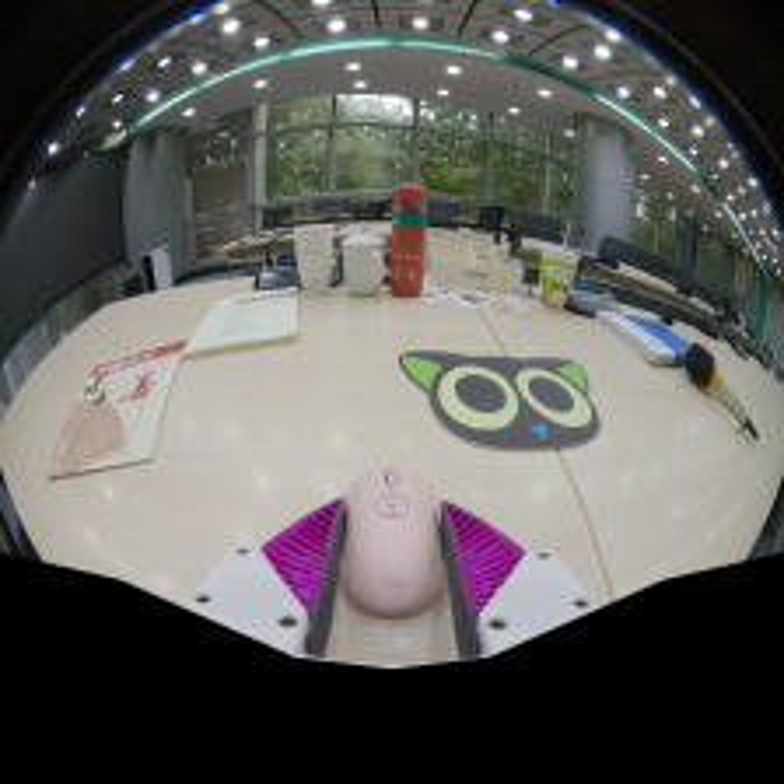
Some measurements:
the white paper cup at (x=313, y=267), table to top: 9 centimetres
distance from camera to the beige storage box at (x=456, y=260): 66 centimetres
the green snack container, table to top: 13 centimetres
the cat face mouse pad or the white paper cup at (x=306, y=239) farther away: The white paper cup
